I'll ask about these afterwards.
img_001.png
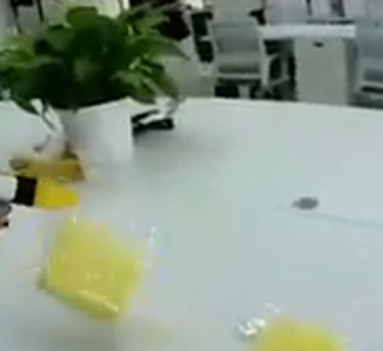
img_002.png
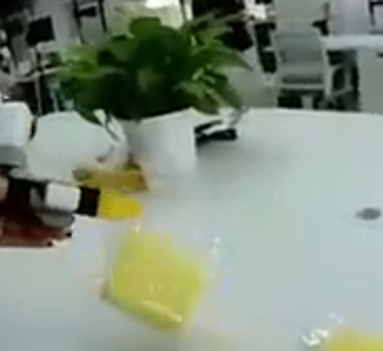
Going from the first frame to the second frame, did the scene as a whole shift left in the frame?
no
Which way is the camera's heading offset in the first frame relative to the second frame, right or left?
right
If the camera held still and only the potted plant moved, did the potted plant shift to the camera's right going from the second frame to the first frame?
no
